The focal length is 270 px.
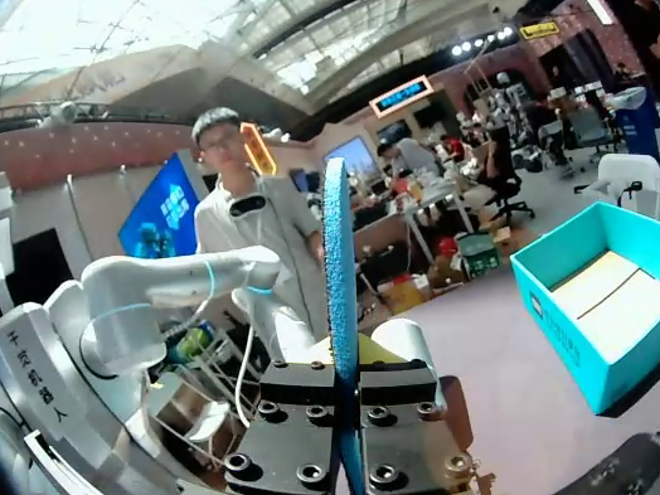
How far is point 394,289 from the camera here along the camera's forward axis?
6.390ft

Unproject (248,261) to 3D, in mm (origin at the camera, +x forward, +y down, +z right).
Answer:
(606, 33, -192)

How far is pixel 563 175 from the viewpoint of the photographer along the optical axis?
2.407m

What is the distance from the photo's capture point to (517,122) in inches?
127.10

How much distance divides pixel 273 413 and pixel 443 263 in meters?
2.246

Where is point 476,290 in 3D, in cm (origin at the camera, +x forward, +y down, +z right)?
(68.6, 12.9, 42.6)

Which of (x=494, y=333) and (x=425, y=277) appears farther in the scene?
(x=425, y=277)

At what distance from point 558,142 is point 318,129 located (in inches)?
239.71

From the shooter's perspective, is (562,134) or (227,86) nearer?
(562,134)

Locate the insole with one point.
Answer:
[338, 292]

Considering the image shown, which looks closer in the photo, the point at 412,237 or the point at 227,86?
the point at 412,237

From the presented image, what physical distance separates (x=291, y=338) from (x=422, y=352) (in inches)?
10.46

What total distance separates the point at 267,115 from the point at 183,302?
679.5 centimetres

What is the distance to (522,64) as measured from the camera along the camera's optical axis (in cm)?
354.6

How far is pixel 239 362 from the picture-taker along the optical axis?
6.949 feet

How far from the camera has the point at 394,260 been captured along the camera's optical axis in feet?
8.068

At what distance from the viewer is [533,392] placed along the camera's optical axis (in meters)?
0.303

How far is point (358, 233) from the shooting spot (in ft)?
8.679
